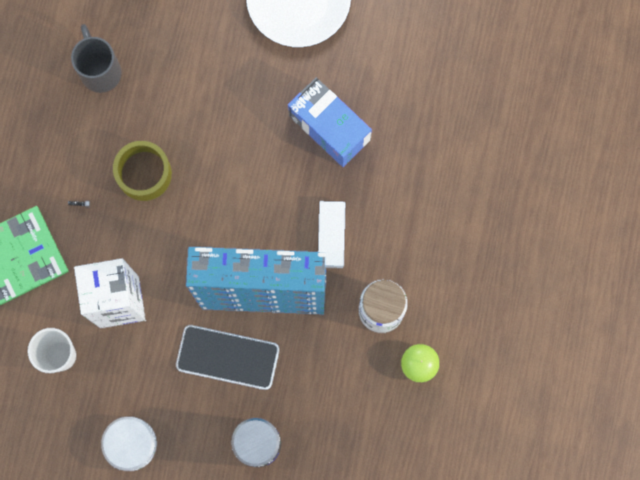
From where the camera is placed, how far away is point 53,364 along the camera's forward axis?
2.378 metres

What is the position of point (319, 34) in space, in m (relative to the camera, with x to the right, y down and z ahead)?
(-0.001, -0.346, 2.457)

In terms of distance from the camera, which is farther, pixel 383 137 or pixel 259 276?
pixel 383 137

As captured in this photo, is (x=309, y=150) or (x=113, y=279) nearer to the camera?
(x=113, y=279)

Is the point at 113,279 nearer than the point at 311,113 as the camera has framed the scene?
Yes

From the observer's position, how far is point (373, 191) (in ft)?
7.967

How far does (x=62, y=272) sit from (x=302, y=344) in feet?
1.352

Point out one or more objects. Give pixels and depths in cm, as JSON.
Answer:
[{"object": "jar", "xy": [382, 306], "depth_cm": 227.5}, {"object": "mug", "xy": [96, 63], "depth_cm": 246.3}]

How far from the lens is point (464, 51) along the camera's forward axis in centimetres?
246.8

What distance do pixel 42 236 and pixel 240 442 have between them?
0.489 metres

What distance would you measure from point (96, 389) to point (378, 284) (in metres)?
0.496

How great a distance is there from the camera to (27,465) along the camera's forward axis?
235.5 cm

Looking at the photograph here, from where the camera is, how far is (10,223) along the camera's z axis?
241.2 cm

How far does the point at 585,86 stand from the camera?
2457 mm

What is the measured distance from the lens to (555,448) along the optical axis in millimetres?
2356

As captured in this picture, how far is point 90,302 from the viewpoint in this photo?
7.230ft

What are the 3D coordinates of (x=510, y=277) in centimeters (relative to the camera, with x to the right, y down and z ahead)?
(31.4, 6.2, 240.3)

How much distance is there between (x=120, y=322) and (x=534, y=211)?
706 millimetres
